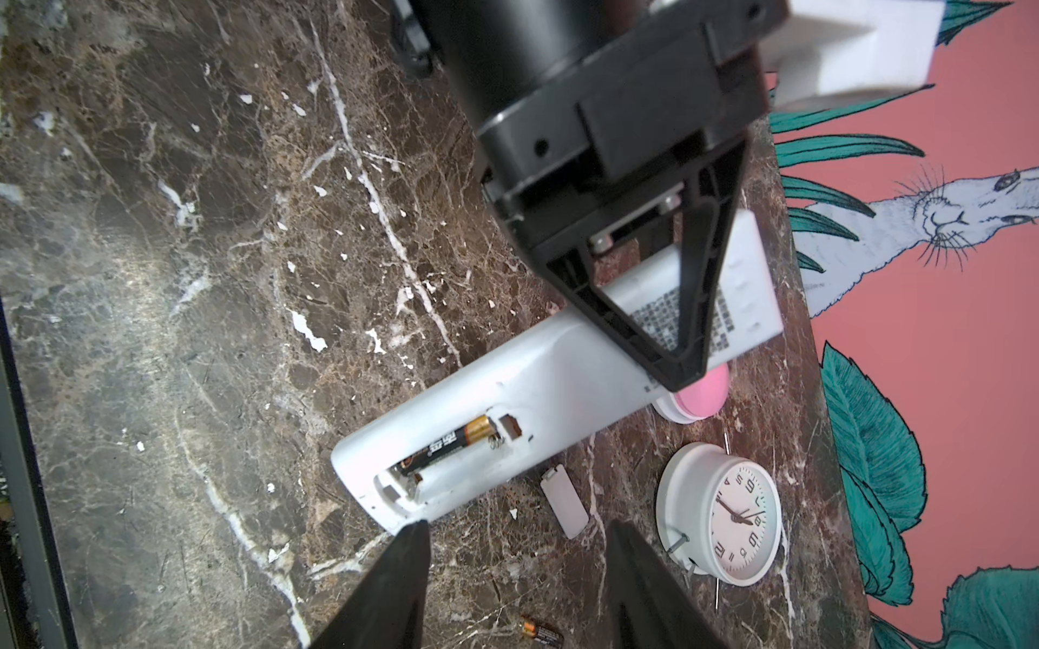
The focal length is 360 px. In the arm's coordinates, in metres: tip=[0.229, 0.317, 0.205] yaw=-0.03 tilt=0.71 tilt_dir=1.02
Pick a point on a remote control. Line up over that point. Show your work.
Remote control: at (561, 387)
Spot straight below the gripper: (452, 486)
Error right in the picture ≈ 0.035 m
Error up in the picture ≈ 0.038 m
Picture right, in the arm's axes = (cos(yaw), sin(yaw)) = (cos(-0.03), sin(-0.03)) = (1.000, -0.030)
Picture up, in the arm's axes = (-sin(yaw), cos(yaw)) = (0.030, 1.000)
Move = error right · picture right + error up · picture up = 0.035 · (1.000, -0.030) + 0.038 · (0.030, 1.000) = (0.036, 0.037) m
New position = tip + move = (0.229, 0.317) + (0.036, 0.037) = (0.265, 0.354) m
Distance to move = √(0.036² + 0.037²) = 0.052 m
Lined up before moving (within 0.02 m)? 0.052 ≥ 0.02, so no
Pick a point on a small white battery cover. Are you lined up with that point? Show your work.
Small white battery cover: at (564, 506)
Spot straight below the gripper: (452, 486)
Error right in the picture ≈ 0.129 m
Error up in the picture ≈ -0.055 m
Picture right, in the arm's axes = (cos(yaw), sin(yaw)) = (cos(-0.03), sin(-0.03)) = (1.000, -0.030)
Picture up, in the arm's axes = (-sin(yaw), cos(yaw)) = (0.030, 1.000)
Move = error right · picture right + error up · picture up = 0.129 · (1.000, -0.030) + (-0.055) · (0.030, 1.000) = (0.127, -0.059) m
New position = tip + move = (0.229, 0.317) + (0.127, -0.059) = (0.356, 0.258) m
Distance to move = √(0.127² + (-0.059)²) = 0.140 m
Lined up (within 0.02 m)? 0.140 ≥ 0.02, so no
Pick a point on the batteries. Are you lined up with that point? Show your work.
Batteries: at (444, 449)
Spot straight below the gripper: (452, 486)
Error right in the picture ≈ -0.004 m
Error up in the picture ≈ 0.015 m
Picture right, in the arm's axes = (cos(yaw), sin(yaw)) = (cos(-0.03), sin(-0.03)) = (1.000, -0.030)
Picture up, in the arm's axes = (-sin(yaw), cos(yaw)) = (0.030, 1.000)
Move = error right · picture right + error up · picture up = -0.004 · (1.000, -0.030) + 0.015 · (0.030, 1.000) = (-0.004, 0.015) m
New position = tip + move = (0.229, 0.317) + (-0.004, 0.015) = (0.225, 0.332) m
Distance to move = √((-0.004)² + 0.015²) = 0.016 m
Lined up (within 0.02 m)? 0.016 < 0.02, so yes
